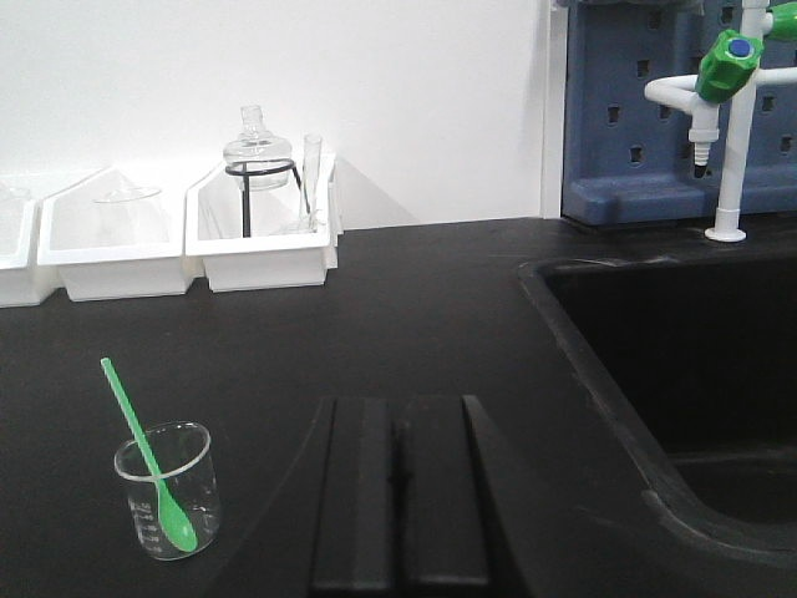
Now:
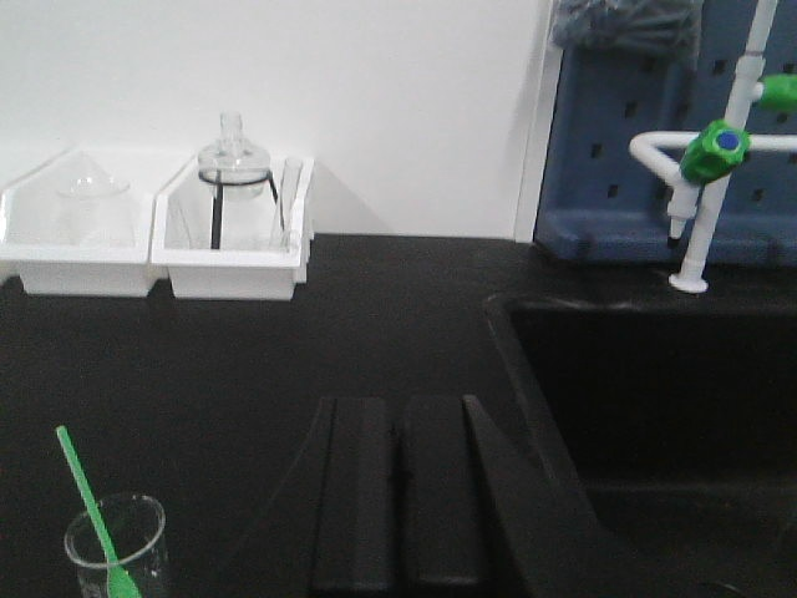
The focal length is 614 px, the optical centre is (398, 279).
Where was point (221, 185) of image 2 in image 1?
[246, 175]
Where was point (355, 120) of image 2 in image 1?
[372, 113]
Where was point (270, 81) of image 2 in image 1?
[287, 84]
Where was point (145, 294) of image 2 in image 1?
[183, 291]
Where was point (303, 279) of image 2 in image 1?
[334, 265]
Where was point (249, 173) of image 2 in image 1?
[273, 163]
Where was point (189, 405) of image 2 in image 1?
[231, 373]
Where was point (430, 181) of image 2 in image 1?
[451, 166]
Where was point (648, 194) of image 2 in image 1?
[672, 155]
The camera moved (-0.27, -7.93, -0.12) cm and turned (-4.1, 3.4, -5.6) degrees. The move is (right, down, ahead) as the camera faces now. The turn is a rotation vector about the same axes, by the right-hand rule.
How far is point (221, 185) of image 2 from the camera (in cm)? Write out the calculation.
Same point in image 1: (246, 175)
Lens distortion: small
Without the rotation = (246, 175) rotated by (4.1, -3.4, 5.6) degrees = (217, 110)
Shift in y = 110 - 185 = -75 px
Pixels from centre = 110 - 279 = -169 px
Depth = (focal length · move down - pixels from centre · move ahead) / shift = (614 · (-7.93) - (-169) · (-0.12)) / (-75) = (-4869.02 - 20.28) / (-75) = -4889.3 / (-75) = 65.2 cm
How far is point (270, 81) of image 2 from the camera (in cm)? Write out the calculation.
Same point in image 1: (287, 84)
Lens distortion: small
Without the rotation = (287, 84) rotated by (4.1, -3.4, 5.6) degrees = (268, 20)
Shift in y = 20 - 81 = -61 px
Pixels from centre = 20 - 279 = -259 px
Depth = (focal length · move down - pixels from centre · move ahead) / shift = (614 · (-7.93) - (-259) · (-0.12)) / (-61) = (-4869.02 - 31.08) / (-61) = -4900.1 / (-61) = 80.3 cm
